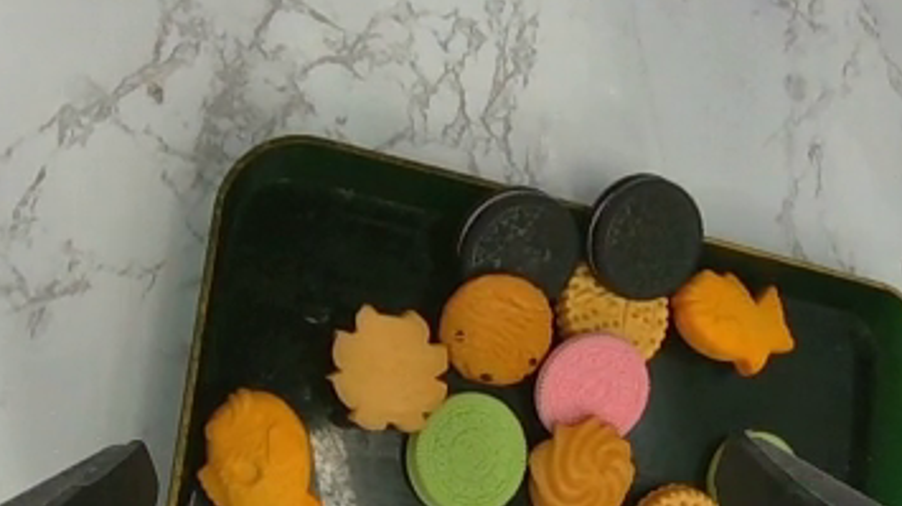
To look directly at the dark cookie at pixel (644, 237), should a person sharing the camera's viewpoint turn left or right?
right
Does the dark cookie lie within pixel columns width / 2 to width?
yes
